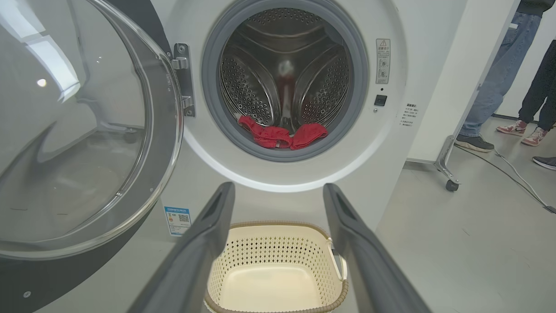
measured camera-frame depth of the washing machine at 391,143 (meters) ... 0.471
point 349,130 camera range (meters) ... 0.481
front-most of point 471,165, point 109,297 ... point 109,297
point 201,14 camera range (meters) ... 0.389
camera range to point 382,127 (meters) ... 0.469
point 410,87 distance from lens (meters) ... 0.418
